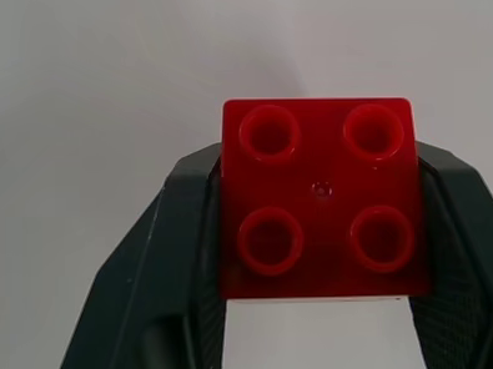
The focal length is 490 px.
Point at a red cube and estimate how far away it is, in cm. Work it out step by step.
Pixel: (321, 191)
Endpoints: (222, 199), (421, 197)
Apparent size = √((421 - 222)² + (199 - 197)²) = 199 px
Physical size ≈ 3.1 cm
Depth = focal length × physical size / apparent size = 490 × 3.1 / 199 = 7.6 cm
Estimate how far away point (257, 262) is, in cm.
7.3
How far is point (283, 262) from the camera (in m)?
0.07
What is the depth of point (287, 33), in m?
0.16
